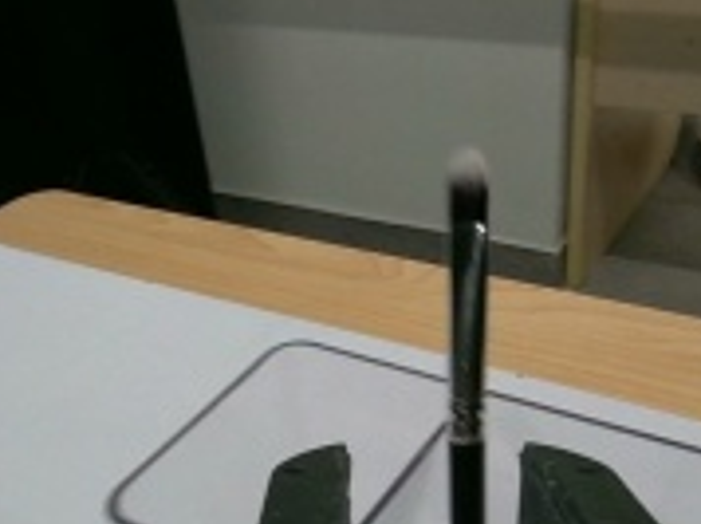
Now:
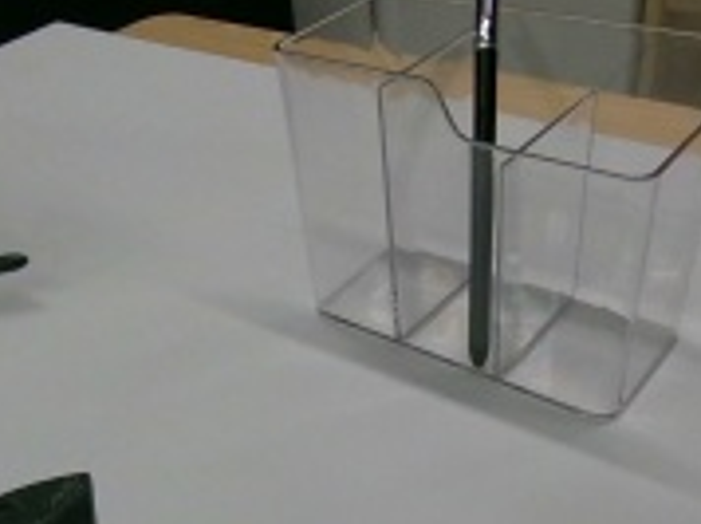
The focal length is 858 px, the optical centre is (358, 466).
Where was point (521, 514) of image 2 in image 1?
out of view
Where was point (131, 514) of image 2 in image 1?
out of view
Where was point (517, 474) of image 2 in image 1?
out of view
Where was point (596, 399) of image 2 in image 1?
out of view
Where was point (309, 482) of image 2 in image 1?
out of view
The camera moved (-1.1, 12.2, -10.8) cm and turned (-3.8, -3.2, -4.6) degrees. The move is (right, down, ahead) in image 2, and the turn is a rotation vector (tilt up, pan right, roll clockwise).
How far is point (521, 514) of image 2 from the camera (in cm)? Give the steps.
Same point in image 1: out of view, so can't triangulate
Depth by eye ≈ 25.4 cm
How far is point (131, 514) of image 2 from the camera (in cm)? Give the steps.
Same point in image 1: out of view, so can't triangulate
Depth by eye ≈ 26.8 cm
